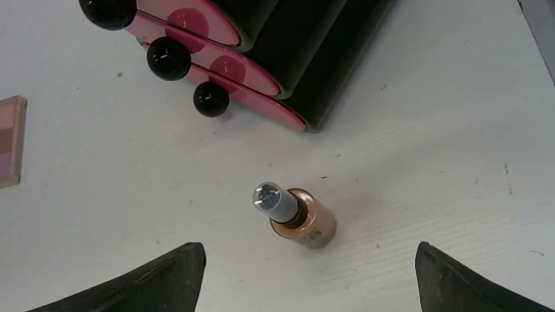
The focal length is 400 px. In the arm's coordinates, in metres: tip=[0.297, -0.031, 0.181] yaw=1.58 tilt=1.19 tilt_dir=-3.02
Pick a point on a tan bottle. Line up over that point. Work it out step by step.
Tan bottle: pixel (299, 219)
Where the gripper would land: (380, 291)
Gap right in the picture ≈ -0.043 m
Gap up in the picture ≈ 0.042 m
Picture right, in the arm's axes = (cos(yaw), sin(yaw)) = (cos(1.58), sin(1.58)) = (-0.009, 1.000)
Picture up, in the arm's axes = (-sin(yaw), cos(yaw)) = (-1.000, -0.009)
Move = gap right × picture right + gap up × picture up = -0.043 × (-0.009, 1.000) + 0.042 × (-1.000, -0.009) = (-0.042, -0.043) m
Target = tip + move = (0.297, -0.031) + (-0.042, -0.043) = (0.255, -0.074) m
Distance to move = √((-0.042)² + (-0.043)²) = 0.060 m
Already lined up (within 0.02 m)? 0.060 ≥ 0.02, so no
